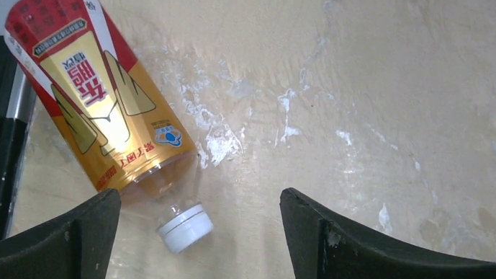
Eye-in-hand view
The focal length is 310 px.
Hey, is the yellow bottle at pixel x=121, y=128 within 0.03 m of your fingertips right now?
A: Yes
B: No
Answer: B: No
